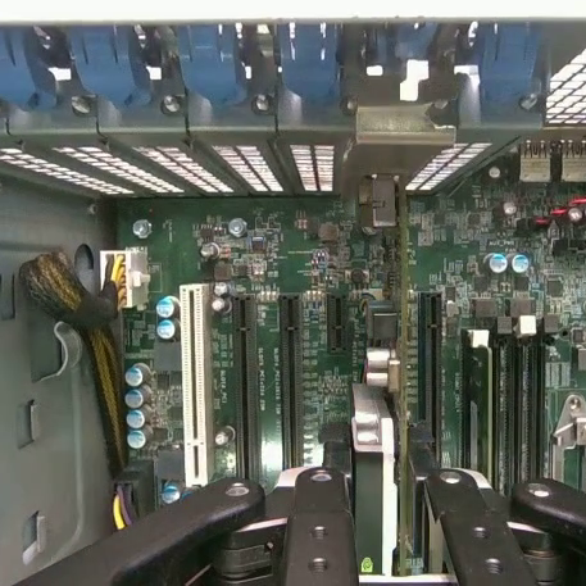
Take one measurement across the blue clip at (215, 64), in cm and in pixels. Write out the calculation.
True span ≈ 1.2 cm
Edges: (182, 71), (240, 60)
Apparent span = sqrt((240 - 182)^2 + (71 - 60)^2) = 59 px
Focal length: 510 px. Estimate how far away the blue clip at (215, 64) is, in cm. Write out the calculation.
Distance = focal length * true span / apparent span = 510 * 1.2 / 59 = 10.4 cm
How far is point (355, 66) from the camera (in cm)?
11.4
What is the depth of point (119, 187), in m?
0.192
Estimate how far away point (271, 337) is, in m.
0.224
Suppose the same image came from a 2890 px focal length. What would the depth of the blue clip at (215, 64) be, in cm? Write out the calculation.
Distance = focal length * true span / apparent span = 2890 * 1.2 / 59 = 58.8 cm
